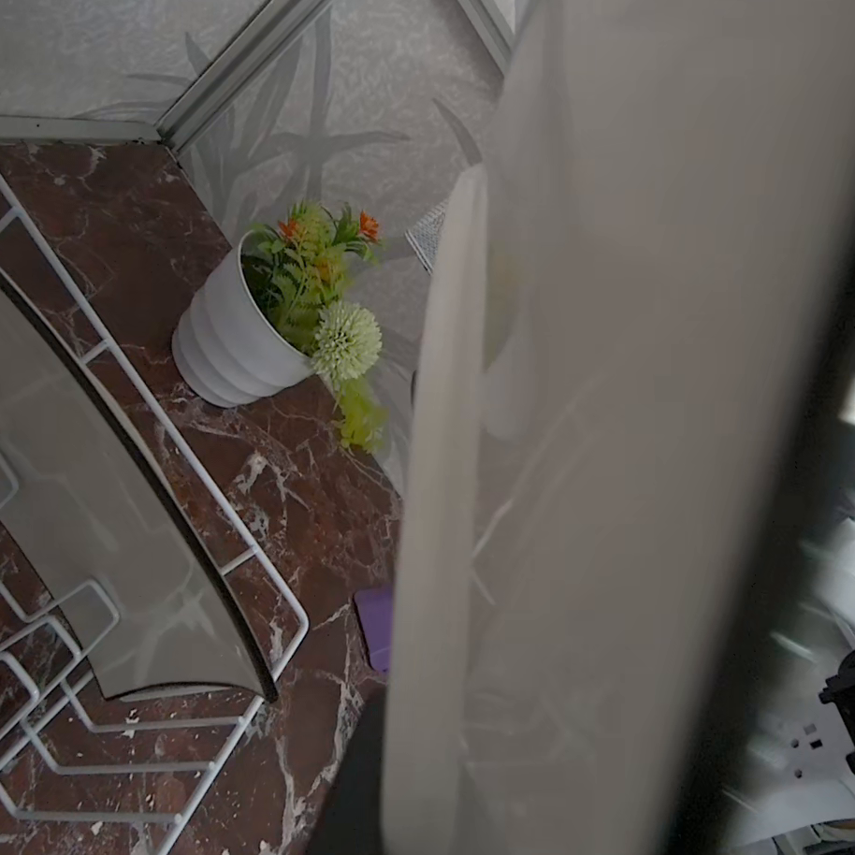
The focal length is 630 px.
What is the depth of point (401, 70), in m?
0.71
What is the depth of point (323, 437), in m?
0.70
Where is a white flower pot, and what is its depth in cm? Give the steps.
Pixel: (236, 360)
Edge pixels: (198, 290), (262, 396)
Span in pixels = √((262 - 198)² + (396 - 290)²) = 124 px
True span ≈ 10.1 cm
Depth = focal length · true span / span in pixels = 630 · 10.1 / 124 = 51.3 cm
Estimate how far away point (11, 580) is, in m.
0.37
